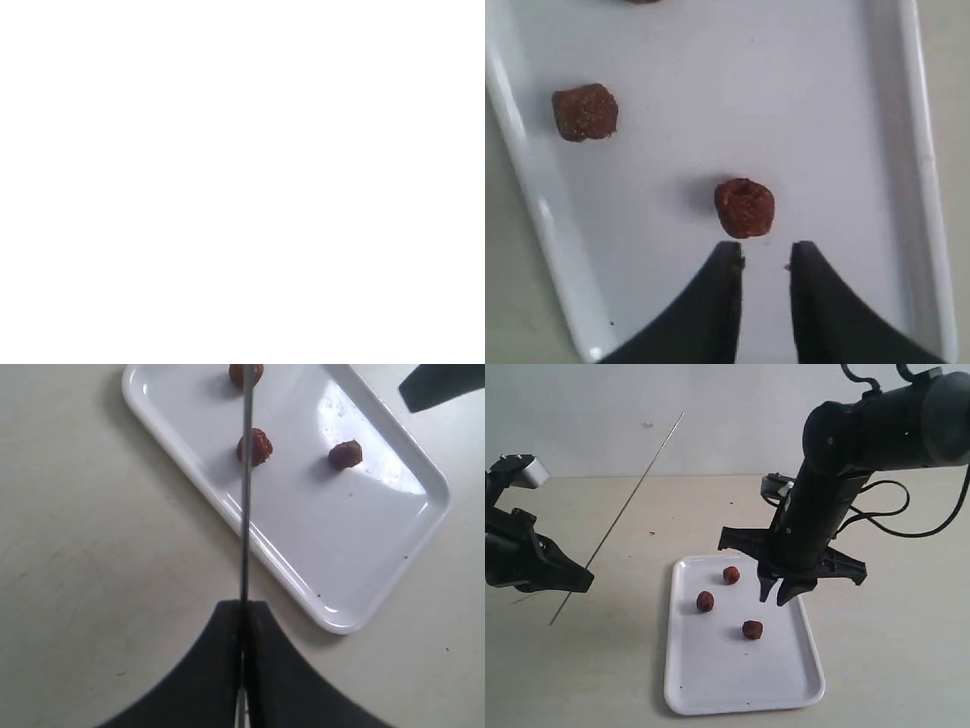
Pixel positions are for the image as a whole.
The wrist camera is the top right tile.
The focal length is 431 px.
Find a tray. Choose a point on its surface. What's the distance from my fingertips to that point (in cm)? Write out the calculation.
Where the fingertips would meet: pixel (769, 275), depth ≈ 12.0 cm
Tray: pixel (836, 91), depth ≈ 17.8 cm
Ahead = object depth − fingertip depth = 17.8 − 12.0 = 5.8 cm
Right of the fingertips ≈ 2.8 cm
Down from the fingertips ≈ -5.9 cm
Distance = √(ahead² + right² + down²) = √(5.8² + 2.8² + (-5.9)²) = 8.7 cm
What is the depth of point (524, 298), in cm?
24.8
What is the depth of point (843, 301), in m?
0.085
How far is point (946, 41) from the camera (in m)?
0.166
